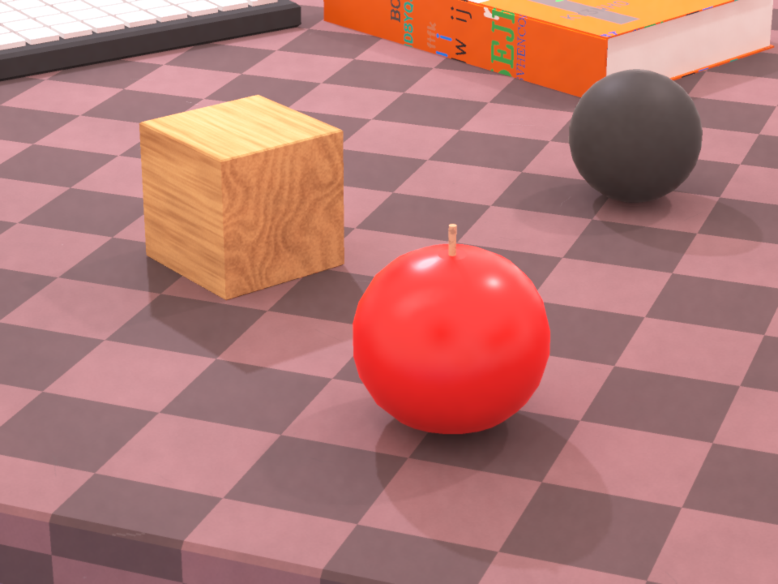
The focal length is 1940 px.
<question>Of the two, point (208, 14) and the block near (243, 195), which one is farther back?</question>
<answer>Point (208, 14).</answer>
<question>At what distance from the camera does point (442, 57) appear?</question>
<answer>1.033 m.</answer>
<question>What's the depth to the ball near (635, 135)?</question>
<answer>0.802 m.</answer>
<question>How far back from the lens is point (490, 1)?</question>
<answer>1.010 m.</answer>
<question>How far is the ball near (635, 135) located from the block near (243, 195)?</question>
<answer>0.175 m.</answer>
